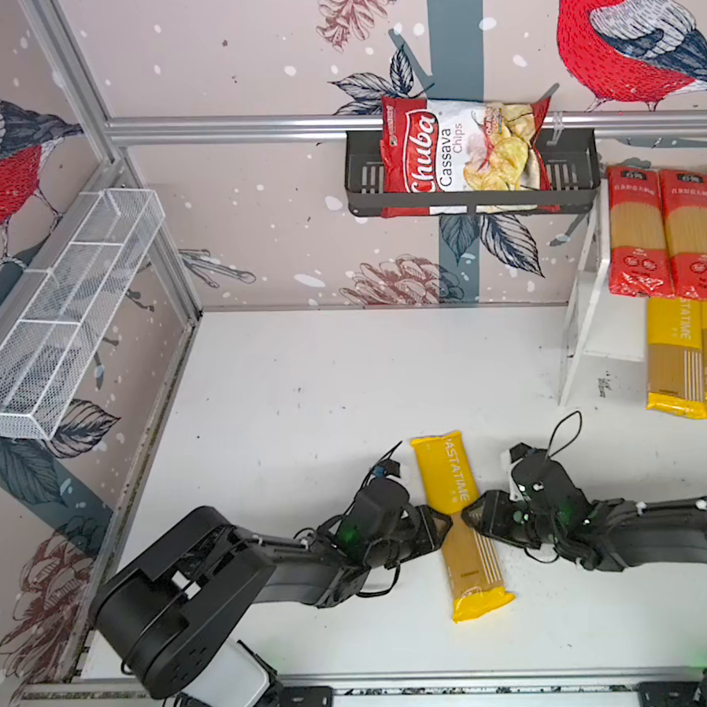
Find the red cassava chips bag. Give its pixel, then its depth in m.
(485, 146), 0.886 m
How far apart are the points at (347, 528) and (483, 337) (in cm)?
57.1
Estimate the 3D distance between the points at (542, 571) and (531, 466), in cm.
22.4
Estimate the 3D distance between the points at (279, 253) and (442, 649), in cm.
79.7
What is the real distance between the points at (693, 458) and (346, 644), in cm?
65.5
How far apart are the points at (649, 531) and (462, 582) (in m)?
0.337
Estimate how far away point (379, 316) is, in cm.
126.5
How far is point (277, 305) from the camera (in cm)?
127.6
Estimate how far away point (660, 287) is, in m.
0.771
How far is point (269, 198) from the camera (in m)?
1.082
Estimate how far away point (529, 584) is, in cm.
86.3
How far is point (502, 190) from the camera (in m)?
0.900
